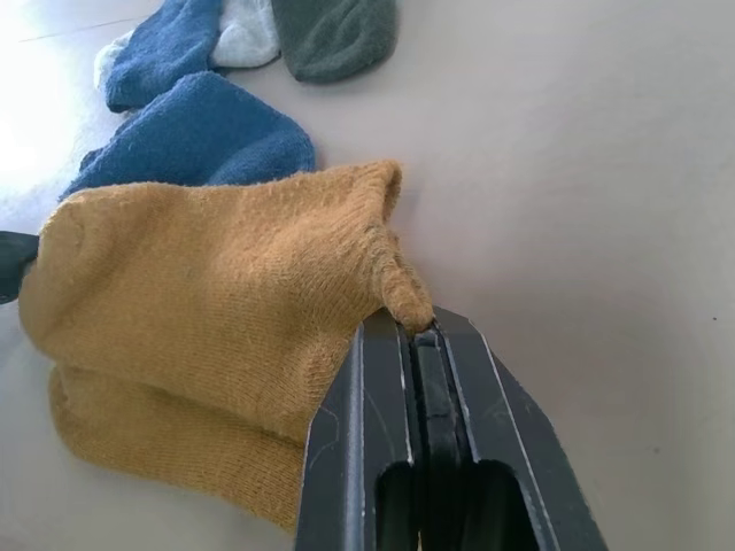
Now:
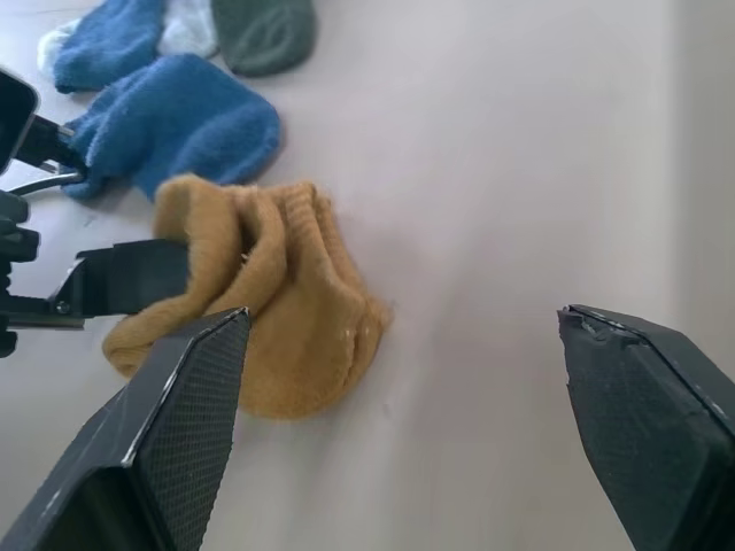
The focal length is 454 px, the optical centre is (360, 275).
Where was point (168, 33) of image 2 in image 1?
[223, 39]
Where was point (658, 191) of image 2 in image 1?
out of view
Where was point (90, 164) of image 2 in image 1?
hidden
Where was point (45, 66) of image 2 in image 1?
[99, 83]
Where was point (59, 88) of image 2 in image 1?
[111, 108]
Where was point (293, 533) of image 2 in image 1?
out of view
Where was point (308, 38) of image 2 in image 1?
[387, 33]
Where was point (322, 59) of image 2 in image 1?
[405, 58]
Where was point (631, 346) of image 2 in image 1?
on the gripper
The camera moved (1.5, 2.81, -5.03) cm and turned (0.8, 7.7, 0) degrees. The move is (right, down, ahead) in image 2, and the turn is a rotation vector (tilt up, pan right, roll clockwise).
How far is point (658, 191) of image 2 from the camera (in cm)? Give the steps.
Match in image 1: out of view, so can't triangulate
Estimated depth ≈ 16.7 cm
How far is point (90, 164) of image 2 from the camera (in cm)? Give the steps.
Match in image 1: hidden, so can't triangulate
Estimated depth ≈ 24.7 cm
